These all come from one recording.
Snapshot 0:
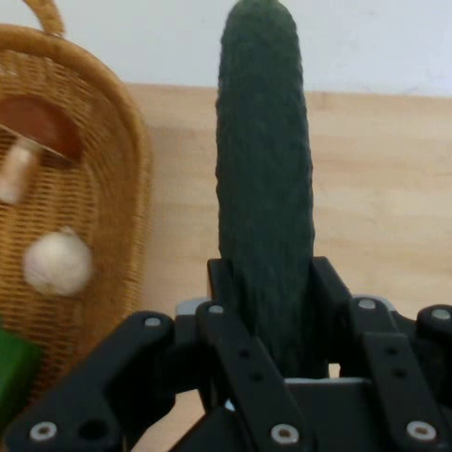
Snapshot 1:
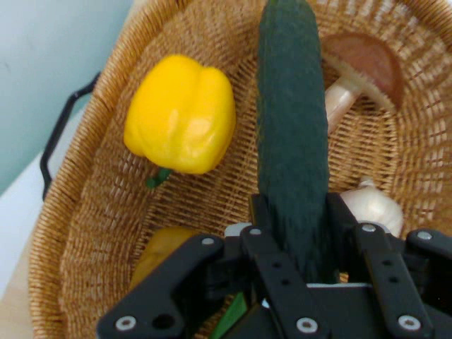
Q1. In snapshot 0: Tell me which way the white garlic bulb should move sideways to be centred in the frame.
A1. Right

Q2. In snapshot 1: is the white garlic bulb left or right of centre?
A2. Right

